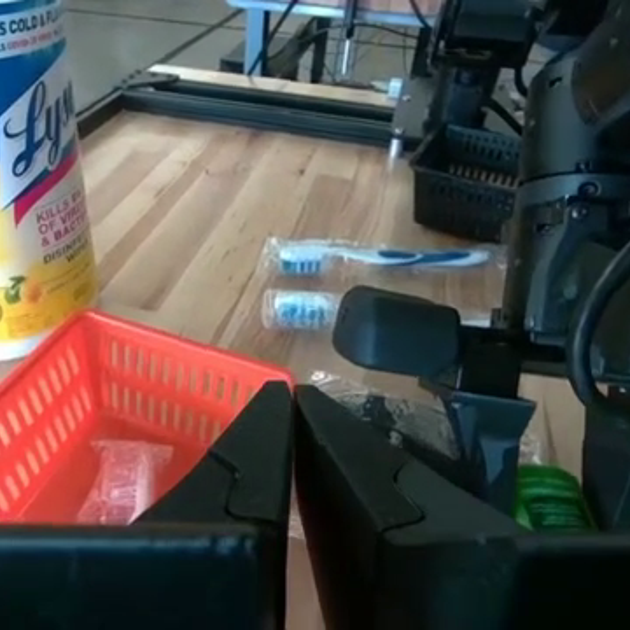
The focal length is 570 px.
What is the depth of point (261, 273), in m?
0.401
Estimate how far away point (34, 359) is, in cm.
24.5
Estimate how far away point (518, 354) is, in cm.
21.9
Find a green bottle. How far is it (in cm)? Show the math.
Pixel: (552, 510)
Edge pixels: (518, 497), (583, 497)
Size in the image = 583 - 518 = 65 px
Actual size ≈ 2.7 cm
Depth = focal length × actual size / size in the image = 570 × 2.7 / 65 = 23.7 cm
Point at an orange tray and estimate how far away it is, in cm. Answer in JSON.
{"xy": [119, 382], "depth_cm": 27.9}
